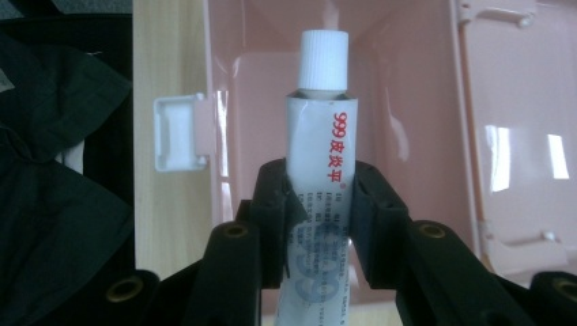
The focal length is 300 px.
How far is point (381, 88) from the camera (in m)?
0.287
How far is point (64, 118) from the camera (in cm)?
35.2
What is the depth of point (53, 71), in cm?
35.5
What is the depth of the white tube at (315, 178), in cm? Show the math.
True size: about 2.0 cm
Edges: (288, 177), (353, 180)
Apparent size = sqrt((353 - 288)^2 + (180 - 177)^2) = 65 px
Distance = focal length * true size / apparent size = 300 * 2.0 / 65 = 9.2 cm
